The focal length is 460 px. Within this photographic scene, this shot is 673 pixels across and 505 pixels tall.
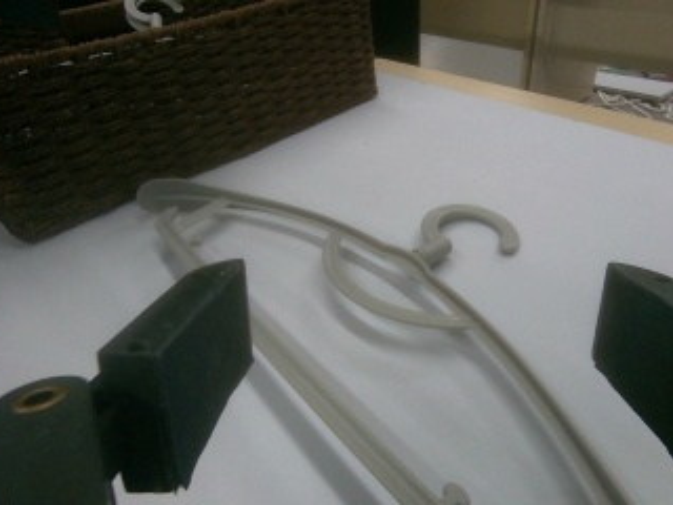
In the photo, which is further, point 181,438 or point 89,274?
point 89,274

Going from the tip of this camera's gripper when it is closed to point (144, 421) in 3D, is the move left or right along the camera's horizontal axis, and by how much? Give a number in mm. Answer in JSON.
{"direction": "left", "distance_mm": 47}

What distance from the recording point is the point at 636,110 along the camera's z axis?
1860 millimetres

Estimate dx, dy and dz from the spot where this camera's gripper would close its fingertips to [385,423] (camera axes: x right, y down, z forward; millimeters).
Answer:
(3, 69, 95)

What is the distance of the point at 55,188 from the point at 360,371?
280mm

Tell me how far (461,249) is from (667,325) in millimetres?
222

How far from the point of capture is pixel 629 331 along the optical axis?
8.4 centimetres

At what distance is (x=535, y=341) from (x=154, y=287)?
0.772 ft

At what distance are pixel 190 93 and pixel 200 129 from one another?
0.030 m

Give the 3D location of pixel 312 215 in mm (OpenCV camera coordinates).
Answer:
(-16, -26, 323)

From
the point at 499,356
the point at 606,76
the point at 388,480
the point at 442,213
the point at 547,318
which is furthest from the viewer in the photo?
the point at 606,76

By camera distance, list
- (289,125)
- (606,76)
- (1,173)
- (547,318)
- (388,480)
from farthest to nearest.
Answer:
(606,76)
(289,125)
(1,173)
(547,318)
(388,480)

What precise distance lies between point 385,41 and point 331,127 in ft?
3.320

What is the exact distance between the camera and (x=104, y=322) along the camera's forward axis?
28.7 cm

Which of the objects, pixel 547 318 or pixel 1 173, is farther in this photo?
pixel 1 173

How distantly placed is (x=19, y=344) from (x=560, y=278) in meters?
0.320

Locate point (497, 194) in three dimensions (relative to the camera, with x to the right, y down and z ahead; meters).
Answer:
(0.123, -0.044, 0.339)

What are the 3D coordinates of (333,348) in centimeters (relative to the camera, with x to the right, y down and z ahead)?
(-0.1, 5.1, 24.5)

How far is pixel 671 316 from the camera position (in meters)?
0.073

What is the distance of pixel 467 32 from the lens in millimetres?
1822

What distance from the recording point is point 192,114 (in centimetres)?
40.0

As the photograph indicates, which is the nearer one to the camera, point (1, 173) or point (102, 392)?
point (102, 392)

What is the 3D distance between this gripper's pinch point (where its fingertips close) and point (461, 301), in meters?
0.136

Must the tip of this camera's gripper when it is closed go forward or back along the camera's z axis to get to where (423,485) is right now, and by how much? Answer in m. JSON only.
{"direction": "forward", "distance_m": 0.070}

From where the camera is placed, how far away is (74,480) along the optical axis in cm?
5.0

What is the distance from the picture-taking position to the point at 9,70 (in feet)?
1.050

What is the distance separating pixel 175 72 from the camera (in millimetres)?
379
